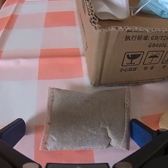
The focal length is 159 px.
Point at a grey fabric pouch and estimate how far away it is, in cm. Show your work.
Position in the image: (86, 119)
Endpoints: (45, 119), (130, 119)
Size in pixels = 130 − 45 = 85 px
True size ≈ 7.7 cm
Depth = focal length × true size / size in pixels = 159 × 7.7 / 85 = 14.4 cm
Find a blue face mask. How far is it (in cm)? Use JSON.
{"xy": [162, 0], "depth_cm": 24.4}
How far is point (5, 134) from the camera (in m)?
0.10
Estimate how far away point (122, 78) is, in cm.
17.1
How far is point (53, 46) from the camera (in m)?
0.22
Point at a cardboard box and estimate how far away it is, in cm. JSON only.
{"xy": [160, 59], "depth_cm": 15.1}
